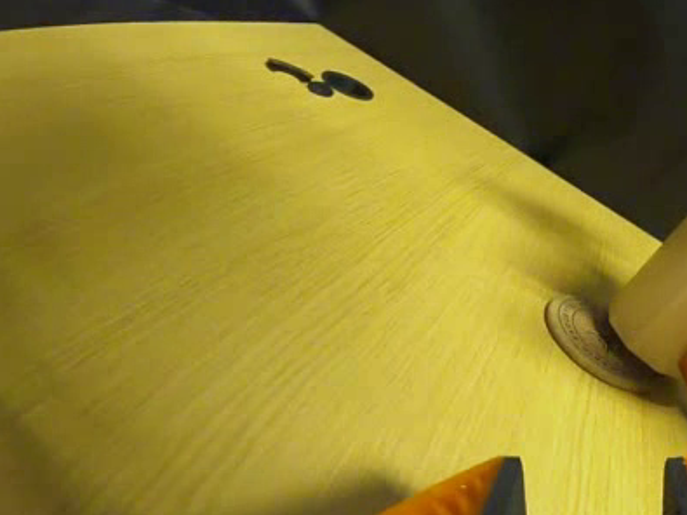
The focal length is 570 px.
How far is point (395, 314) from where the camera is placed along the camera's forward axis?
10.33 inches

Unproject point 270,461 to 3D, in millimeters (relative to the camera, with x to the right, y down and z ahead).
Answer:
(-30, 72, 170)

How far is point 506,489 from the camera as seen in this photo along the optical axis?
0.120 m

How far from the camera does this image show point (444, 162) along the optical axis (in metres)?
0.458

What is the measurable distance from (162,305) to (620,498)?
0.203m

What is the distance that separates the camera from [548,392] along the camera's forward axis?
0.822ft

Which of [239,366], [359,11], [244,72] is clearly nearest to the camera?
[239,366]

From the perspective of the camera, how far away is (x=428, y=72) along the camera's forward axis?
592 millimetres

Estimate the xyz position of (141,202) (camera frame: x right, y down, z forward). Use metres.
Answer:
(-0.098, -0.025, 0.250)

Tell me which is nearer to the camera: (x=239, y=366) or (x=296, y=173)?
(x=239, y=366)

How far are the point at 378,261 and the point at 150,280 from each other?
4.98 inches

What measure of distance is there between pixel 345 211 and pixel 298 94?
164 millimetres

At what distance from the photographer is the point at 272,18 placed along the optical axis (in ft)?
2.038

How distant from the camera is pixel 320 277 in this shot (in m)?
0.265

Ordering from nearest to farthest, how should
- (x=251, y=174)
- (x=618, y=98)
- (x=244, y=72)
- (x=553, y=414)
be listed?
1. (x=553, y=414)
2. (x=251, y=174)
3. (x=244, y=72)
4. (x=618, y=98)

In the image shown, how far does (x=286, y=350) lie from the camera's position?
21.6cm

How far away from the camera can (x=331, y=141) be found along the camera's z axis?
0.392 meters

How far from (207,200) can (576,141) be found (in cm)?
42.5

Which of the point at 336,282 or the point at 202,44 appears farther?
the point at 202,44

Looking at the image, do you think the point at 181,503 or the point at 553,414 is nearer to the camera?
the point at 181,503

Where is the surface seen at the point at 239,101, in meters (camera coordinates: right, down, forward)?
(-0.081, -0.117, 0.378)

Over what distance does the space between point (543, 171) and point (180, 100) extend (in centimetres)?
40.0

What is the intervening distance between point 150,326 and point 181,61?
269 mm
